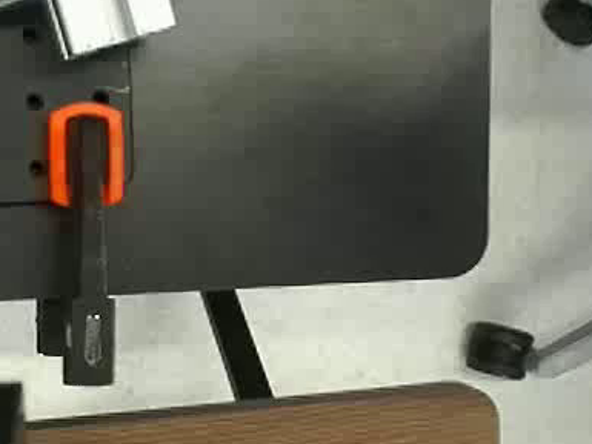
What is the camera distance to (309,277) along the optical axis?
1.587 feet

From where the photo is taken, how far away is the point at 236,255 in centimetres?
47.3

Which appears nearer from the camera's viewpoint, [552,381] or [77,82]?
[77,82]

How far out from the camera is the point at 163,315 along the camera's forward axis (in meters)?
1.269

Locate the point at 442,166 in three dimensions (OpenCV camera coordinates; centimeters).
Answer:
(6.1, -2.3, 49.7)

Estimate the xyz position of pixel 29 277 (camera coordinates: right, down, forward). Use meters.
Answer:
(-0.108, 0.022, 0.447)

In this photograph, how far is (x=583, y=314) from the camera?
139.1 centimetres

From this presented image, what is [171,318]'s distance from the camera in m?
1.272

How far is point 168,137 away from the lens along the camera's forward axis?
461mm

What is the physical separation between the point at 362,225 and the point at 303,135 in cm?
4.6

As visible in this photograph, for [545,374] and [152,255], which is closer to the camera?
[152,255]

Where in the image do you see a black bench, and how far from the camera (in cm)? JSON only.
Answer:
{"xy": [315, 49], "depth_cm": 47.7}

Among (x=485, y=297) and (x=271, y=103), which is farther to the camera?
(x=485, y=297)

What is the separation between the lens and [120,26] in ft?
1.395

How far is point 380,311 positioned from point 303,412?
838 millimetres

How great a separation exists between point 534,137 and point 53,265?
3.256 feet

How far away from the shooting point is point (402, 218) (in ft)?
1.617

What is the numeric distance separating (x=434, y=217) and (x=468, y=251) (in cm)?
2.1
